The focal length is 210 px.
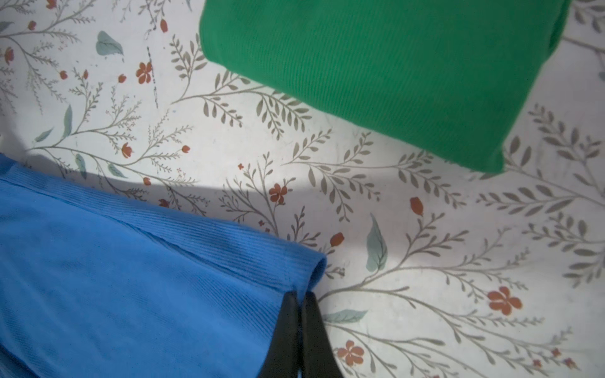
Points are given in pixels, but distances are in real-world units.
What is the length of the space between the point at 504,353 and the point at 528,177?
9.0 centimetres

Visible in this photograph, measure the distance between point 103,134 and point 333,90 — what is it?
200 mm

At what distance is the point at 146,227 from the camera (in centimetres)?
15.0

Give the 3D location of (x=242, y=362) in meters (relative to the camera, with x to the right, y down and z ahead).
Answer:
(-0.041, 0.116, 0.146)

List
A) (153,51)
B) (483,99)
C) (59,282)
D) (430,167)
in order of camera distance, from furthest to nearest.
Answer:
(59,282)
(153,51)
(430,167)
(483,99)

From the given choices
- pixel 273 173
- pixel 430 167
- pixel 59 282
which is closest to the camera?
pixel 430 167

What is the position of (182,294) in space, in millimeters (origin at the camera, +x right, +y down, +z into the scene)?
(-85, 75, 152)

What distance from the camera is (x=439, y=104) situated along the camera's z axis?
0.09 metres

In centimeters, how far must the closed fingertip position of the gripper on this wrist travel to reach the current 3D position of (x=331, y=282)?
4.8

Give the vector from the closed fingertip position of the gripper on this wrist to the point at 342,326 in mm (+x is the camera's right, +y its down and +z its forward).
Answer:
(28, 35, 41)

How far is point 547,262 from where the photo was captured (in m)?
0.11

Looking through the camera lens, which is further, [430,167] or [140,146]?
[140,146]

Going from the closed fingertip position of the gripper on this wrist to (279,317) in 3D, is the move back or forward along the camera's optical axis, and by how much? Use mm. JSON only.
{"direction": "back", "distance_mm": 18}

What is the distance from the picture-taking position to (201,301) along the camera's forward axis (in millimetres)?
146

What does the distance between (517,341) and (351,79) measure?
6.14 inches

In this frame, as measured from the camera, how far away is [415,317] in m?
0.12

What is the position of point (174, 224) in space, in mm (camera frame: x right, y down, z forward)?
(-86, 26, 143)

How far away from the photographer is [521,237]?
0.363 ft

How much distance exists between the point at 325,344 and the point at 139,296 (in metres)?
0.17

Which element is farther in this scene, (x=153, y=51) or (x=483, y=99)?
(x=153, y=51)

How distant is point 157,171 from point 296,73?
0.440ft

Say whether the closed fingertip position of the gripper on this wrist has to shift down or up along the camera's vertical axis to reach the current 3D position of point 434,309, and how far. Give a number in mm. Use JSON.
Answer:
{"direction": "down", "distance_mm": 18}

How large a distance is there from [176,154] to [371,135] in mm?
143

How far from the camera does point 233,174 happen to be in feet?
0.49

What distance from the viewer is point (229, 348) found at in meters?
0.15

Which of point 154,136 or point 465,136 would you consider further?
point 154,136

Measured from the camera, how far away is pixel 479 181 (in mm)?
115
